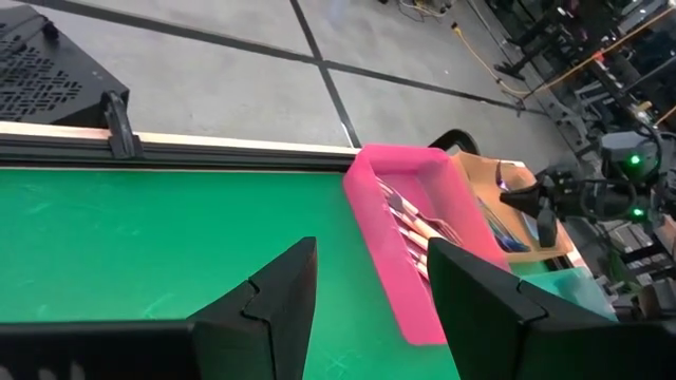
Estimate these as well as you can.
Using depth, how far is pixel x=414, y=17 from pixel x=585, y=91? A rough figure will do. Use a full sentence.
Answer: The distance from pixel x=414, y=17 to pixel x=585, y=91 is 228 cm.
Using depth, how far is pixel x=314, y=26 from pixel x=445, y=52? A rough figure will do. Use a full sentence.
Answer: The distance from pixel x=314, y=26 to pixel x=445, y=52 is 169 cm.
Using depth, how far is pixel x=605, y=26 from pixel x=472, y=203? A rough figure will do. Use a full sentence.
Answer: The distance from pixel x=605, y=26 to pixel x=472, y=203 is 423 cm.
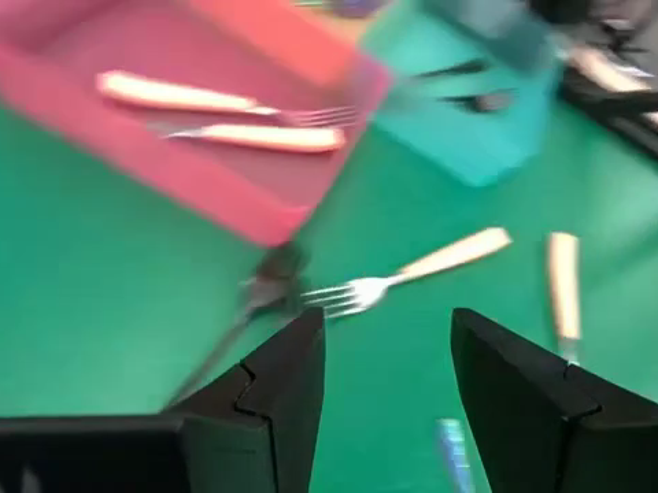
Using depth, how far is pixel x=71, y=384 from pixel x=218, y=147? A rough figure will do. Use a full sentence.
Answer: The distance from pixel x=71, y=384 to pixel x=218, y=147 is 20 cm.
Using depth, how far is pixel x=439, y=189 from pixel x=210, y=238? A rough figure will do. Use a full sentence.
Answer: The distance from pixel x=439, y=189 to pixel x=210, y=238 is 22 cm.
Using depth, how far is pixel x=173, y=37 from pixel x=25, y=85? A rough figure will do. Use a full sentence.
Answer: The distance from pixel x=173, y=37 to pixel x=25, y=85 is 15 cm.
